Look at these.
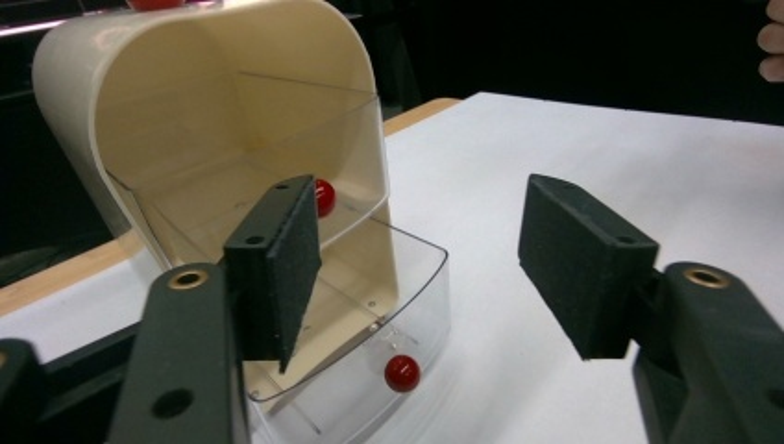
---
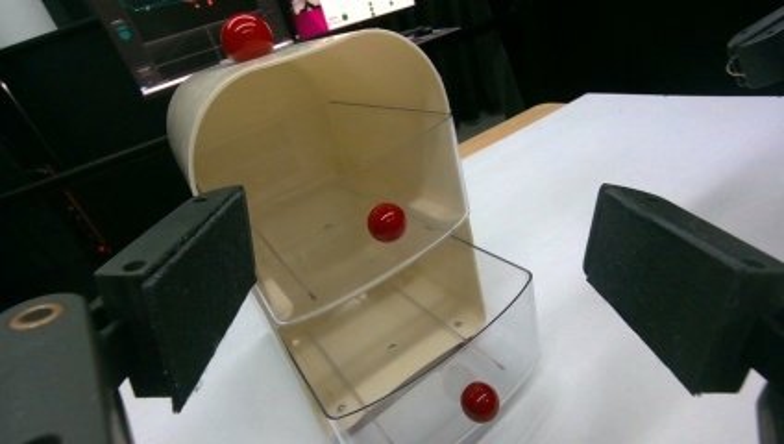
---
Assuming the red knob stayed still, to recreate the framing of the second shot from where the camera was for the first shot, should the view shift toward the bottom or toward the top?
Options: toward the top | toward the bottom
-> toward the bottom
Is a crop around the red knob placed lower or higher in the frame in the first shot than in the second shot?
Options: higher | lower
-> lower
